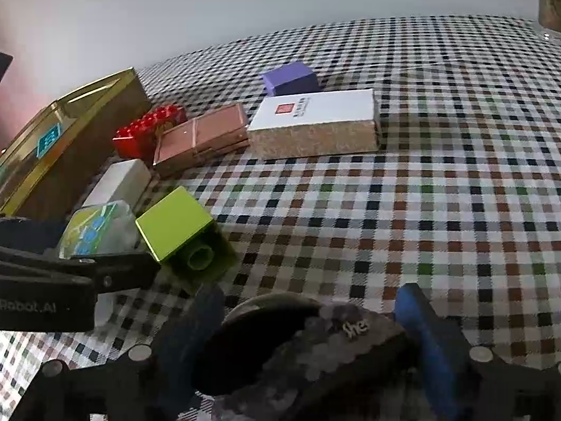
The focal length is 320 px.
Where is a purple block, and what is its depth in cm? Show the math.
Position in the image: (293, 78)
Edge pixels: (263, 83), (316, 75)
Span in pixels = sqrt((316 - 263)^2 + (83 - 75)^2) = 54 px
Real span ≈ 4.3 cm
Depth = focal length * real span / span in pixels = 320 * 4.3 / 54 = 25.5 cm
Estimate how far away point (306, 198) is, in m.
0.172
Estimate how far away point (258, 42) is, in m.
0.397
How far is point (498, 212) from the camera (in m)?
0.138
